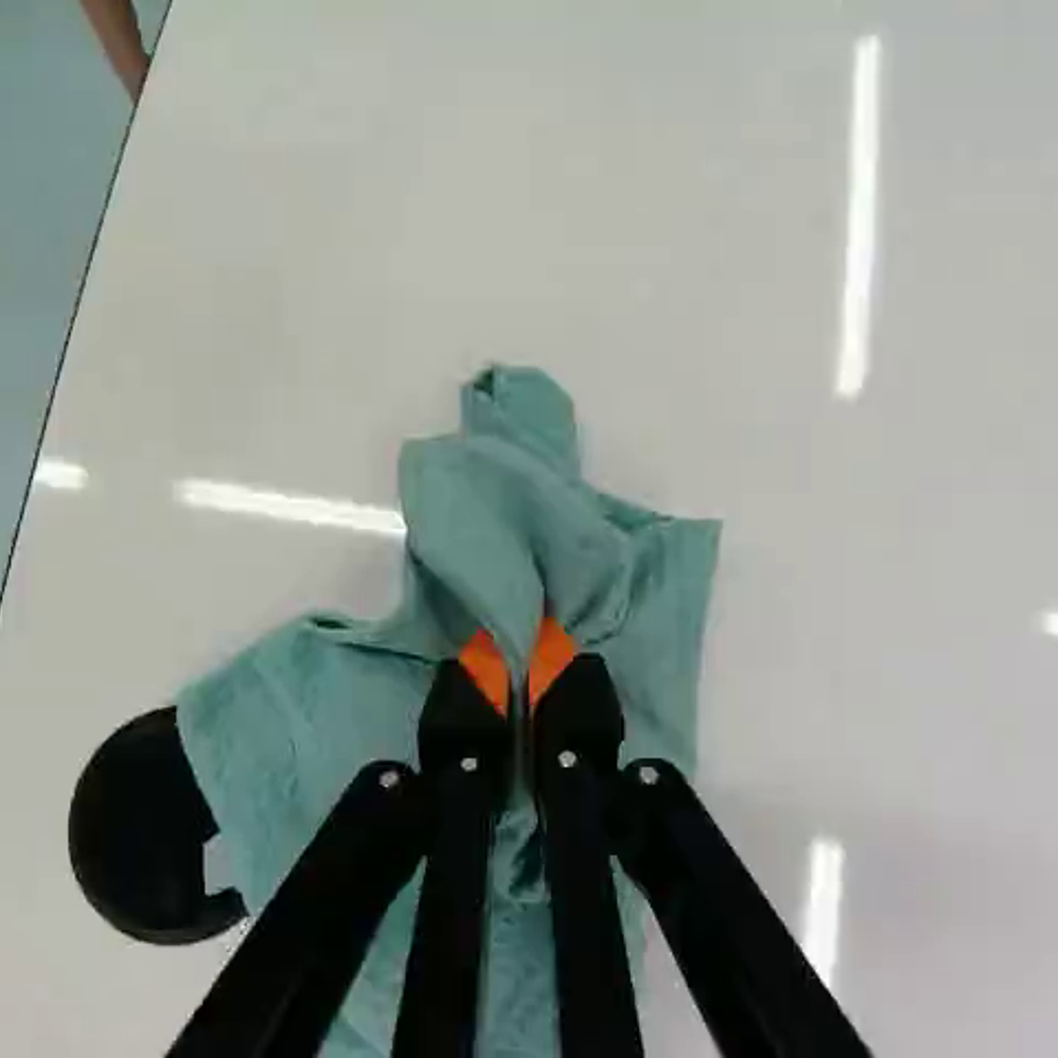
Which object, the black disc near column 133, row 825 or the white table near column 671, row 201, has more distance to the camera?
It's the white table.
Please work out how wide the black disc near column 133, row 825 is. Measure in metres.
I'd estimate 0.057 metres.
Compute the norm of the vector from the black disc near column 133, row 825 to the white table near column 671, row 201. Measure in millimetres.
Best guess: 351 millimetres.
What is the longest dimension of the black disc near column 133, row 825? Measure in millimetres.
It comes to about 81 millimetres.
